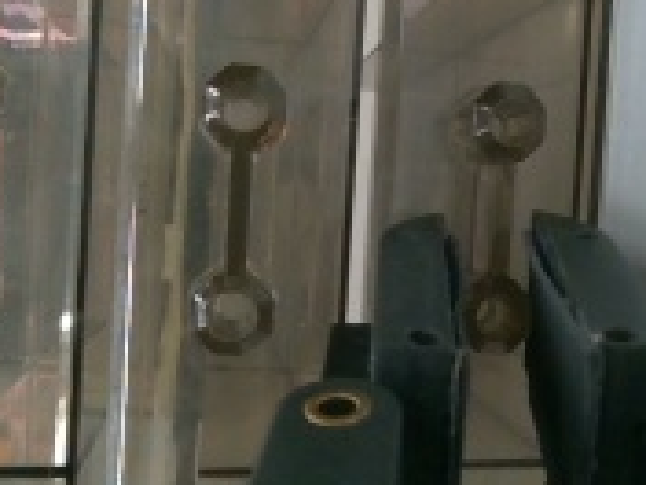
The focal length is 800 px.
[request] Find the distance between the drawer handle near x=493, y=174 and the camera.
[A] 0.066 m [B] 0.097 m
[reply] [B]
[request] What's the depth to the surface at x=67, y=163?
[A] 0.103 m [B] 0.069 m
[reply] [A]
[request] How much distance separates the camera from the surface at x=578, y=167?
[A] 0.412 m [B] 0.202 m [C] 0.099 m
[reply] [C]
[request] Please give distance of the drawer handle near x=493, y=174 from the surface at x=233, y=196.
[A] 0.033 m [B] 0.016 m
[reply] [A]
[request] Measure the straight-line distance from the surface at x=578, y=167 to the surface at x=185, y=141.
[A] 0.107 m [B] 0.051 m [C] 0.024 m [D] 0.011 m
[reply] [B]
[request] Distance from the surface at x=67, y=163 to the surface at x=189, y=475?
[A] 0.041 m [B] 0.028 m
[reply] [A]
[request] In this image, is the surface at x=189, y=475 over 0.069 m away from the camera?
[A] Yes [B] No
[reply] [A]
